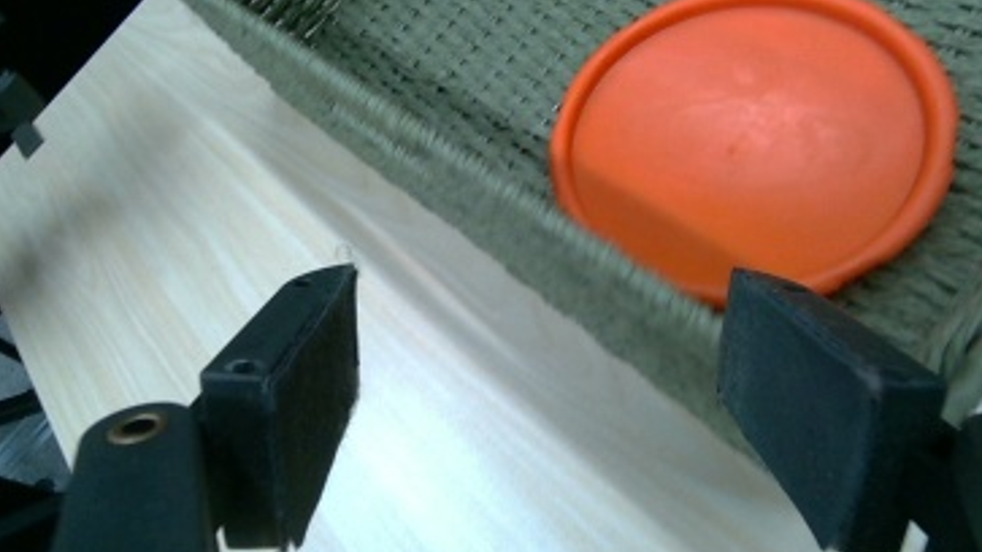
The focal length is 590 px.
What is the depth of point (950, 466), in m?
0.063
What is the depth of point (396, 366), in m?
0.283
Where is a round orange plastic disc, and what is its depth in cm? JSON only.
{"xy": [756, 139], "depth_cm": 23.7}
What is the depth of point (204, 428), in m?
0.067
